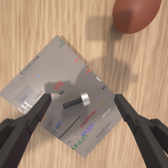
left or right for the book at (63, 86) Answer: Going by the photo, left.
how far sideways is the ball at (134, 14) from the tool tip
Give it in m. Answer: Looks like 0.071 m right.
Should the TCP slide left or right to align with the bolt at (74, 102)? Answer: Left, that's it.
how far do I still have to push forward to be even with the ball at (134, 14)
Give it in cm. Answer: 4.4 cm ahead.
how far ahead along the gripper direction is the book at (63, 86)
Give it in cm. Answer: Around 2.9 cm to go.
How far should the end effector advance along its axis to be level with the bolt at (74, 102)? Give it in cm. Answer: Approx. 0.8 cm.
